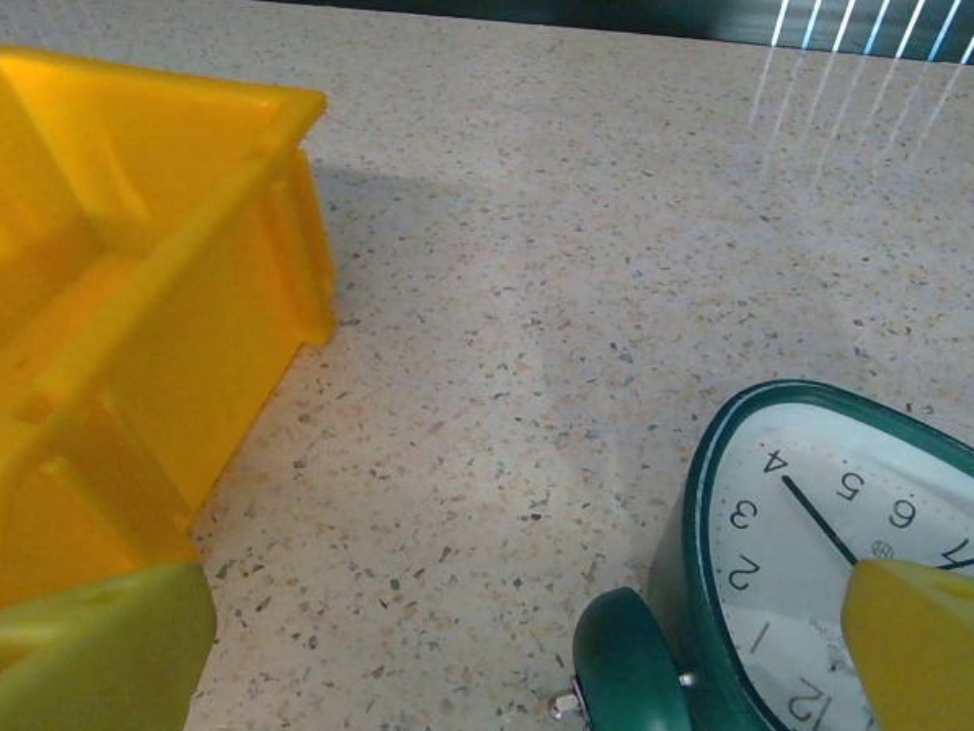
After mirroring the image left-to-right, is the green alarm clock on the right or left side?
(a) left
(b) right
(a)
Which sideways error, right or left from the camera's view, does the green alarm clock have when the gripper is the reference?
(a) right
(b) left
(a)
